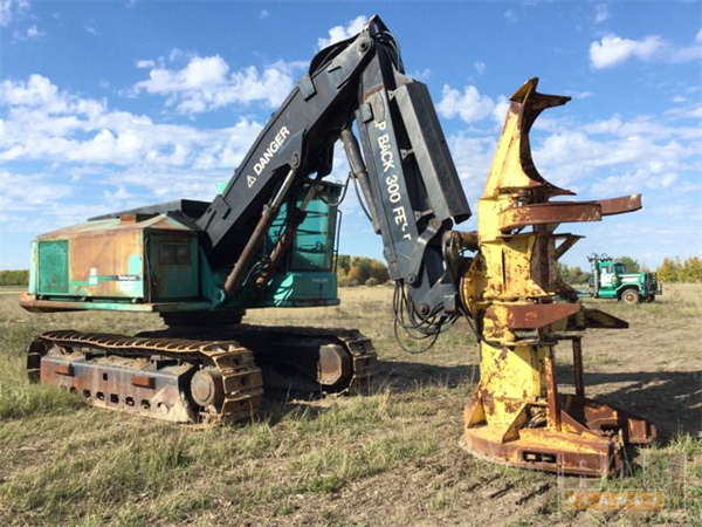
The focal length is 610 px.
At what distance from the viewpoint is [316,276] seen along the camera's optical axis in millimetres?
8648

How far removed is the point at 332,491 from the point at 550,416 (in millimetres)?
1944

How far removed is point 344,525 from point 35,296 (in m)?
7.08

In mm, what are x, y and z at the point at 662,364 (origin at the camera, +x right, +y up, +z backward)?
(5611, -1821, -10938)

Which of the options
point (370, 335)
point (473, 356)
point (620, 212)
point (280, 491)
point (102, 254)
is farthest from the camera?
point (370, 335)

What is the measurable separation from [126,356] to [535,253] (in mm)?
5578

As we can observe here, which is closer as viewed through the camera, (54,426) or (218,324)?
(54,426)

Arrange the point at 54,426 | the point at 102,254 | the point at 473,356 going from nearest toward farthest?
1. the point at 54,426
2. the point at 102,254
3. the point at 473,356

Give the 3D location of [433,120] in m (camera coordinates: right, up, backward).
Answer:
(0.81, 1.41, -5.98)

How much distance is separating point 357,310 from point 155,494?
72.3 feet

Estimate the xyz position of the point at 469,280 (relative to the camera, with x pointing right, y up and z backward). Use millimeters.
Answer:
(1088, -155, -5566)

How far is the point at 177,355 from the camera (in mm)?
7340

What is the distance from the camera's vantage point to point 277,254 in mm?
8164

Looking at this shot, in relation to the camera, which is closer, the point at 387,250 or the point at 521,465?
the point at 521,465

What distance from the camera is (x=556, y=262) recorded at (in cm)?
552

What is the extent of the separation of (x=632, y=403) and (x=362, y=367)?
343 centimetres

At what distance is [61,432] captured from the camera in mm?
6594

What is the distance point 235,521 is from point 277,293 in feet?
14.6

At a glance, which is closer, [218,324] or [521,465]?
[521,465]

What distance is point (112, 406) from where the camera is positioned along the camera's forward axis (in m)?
7.79

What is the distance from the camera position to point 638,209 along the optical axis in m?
5.46

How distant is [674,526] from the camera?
155 inches

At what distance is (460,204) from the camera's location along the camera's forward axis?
18.5ft
